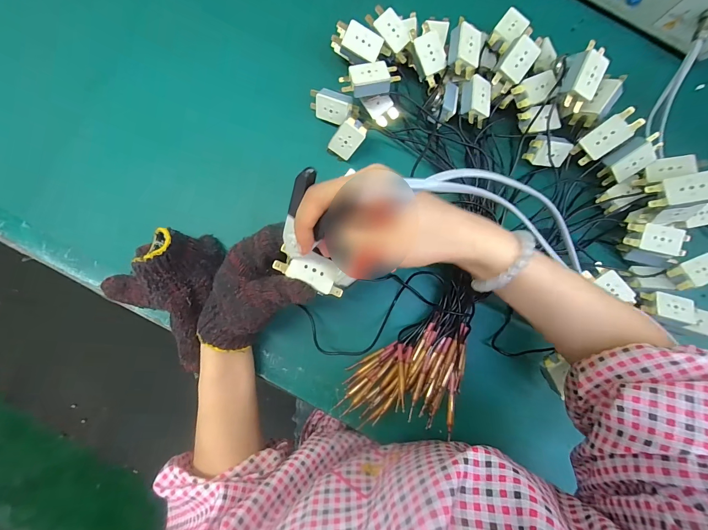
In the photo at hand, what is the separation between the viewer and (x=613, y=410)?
22.4 centimetres

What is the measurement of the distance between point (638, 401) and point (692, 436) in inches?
1.10

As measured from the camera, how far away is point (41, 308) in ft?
3.07

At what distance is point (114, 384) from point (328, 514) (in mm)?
1162

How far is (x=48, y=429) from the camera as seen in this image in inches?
40.19

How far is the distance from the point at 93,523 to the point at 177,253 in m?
1.31

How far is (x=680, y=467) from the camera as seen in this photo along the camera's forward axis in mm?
186

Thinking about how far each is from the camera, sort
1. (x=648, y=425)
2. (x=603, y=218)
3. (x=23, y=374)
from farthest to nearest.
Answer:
(x=23, y=374) → (x=603, y=218) → (x=648, y=425)

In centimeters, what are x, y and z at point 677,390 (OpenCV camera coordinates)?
(20.4, 7.9, 20.5)

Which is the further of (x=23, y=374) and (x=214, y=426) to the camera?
(x=23, y=374)

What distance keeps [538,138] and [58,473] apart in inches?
61.11

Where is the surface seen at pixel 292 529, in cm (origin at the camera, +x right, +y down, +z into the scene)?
(-4.3, 18.5, 22.8)

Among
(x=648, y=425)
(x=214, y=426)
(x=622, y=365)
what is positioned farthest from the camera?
(x=214, y=426)

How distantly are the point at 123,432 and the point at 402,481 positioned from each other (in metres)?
1.26

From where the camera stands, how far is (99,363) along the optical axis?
1.05 meters

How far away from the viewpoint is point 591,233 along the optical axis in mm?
367

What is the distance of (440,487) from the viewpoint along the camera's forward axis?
200 millimetres

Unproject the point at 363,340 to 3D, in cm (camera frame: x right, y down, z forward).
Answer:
(1.1, 8.5, 36.8)

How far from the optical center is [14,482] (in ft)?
3.25

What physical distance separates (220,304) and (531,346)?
322 mm

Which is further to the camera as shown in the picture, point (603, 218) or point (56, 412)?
point (56, 412)

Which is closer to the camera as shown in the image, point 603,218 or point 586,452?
point 586,452

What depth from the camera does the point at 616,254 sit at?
1.188 ft
